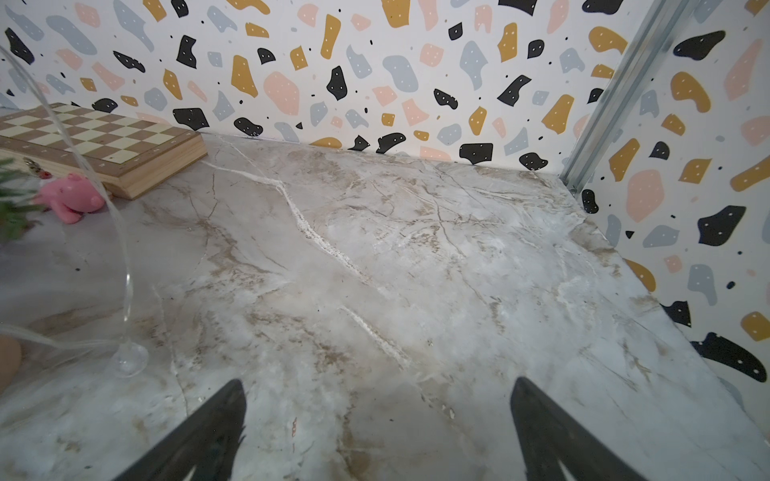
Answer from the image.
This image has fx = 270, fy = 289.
### Check whether the pink toy bear sits less than 700 mm away from the jaw tips. Return JSON.
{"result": true}

### Shift the hand to face the chessboard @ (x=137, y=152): how much over and up or down in mm? Return JSON. Positive means right and up.
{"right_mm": -281, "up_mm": 32}

### how far is the chessboard in front of gripper along the direction its pointing
Give it in mm. Return JSON.
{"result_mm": 254}

